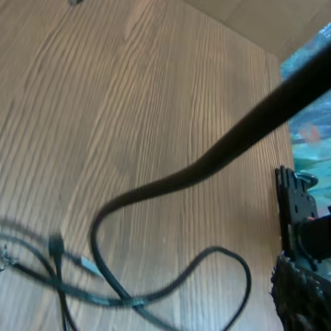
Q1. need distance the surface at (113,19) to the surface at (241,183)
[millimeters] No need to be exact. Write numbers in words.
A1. Four hundred three millimetres

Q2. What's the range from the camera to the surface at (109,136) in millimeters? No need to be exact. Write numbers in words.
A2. Four hundred fifty-three millimetres

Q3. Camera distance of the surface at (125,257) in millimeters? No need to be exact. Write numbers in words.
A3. Three hundred eighty-one millimetres

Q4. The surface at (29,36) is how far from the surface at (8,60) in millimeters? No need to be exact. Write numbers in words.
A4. Sixty-eight millimetres

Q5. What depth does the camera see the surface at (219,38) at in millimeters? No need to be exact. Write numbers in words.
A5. Seven hundred fifty-five millimetres

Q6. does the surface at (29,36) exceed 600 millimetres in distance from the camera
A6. No

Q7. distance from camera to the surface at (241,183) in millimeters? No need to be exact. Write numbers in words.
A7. Five hundred fifty-five millimetres

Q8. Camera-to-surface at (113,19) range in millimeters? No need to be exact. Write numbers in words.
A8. Five hundred eighty-six millimetres

